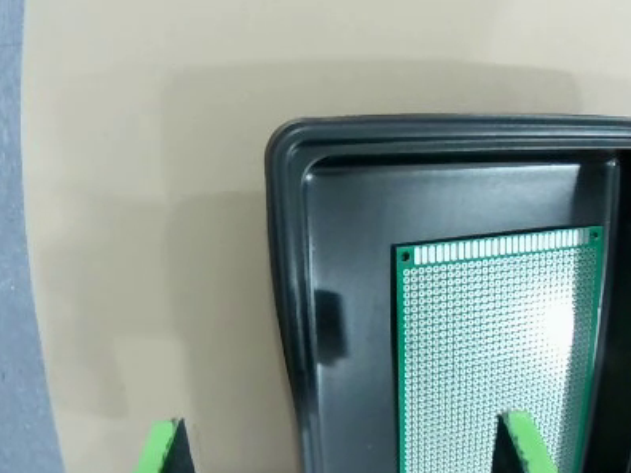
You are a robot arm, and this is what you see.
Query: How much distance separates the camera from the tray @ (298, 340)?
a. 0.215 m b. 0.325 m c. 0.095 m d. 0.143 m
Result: d. 0.143 m
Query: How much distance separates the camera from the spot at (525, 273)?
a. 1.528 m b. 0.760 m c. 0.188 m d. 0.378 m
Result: c. 0.188 m
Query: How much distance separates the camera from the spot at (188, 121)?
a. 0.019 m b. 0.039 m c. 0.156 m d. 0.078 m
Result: c. 0.156 m
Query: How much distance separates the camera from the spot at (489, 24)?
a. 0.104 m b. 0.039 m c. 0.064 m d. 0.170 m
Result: d. 0.170 m
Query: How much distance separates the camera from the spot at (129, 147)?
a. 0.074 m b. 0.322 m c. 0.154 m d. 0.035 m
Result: c. 0.154 m
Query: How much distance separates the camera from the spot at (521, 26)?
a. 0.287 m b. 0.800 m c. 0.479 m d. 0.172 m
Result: d. 0.172 m
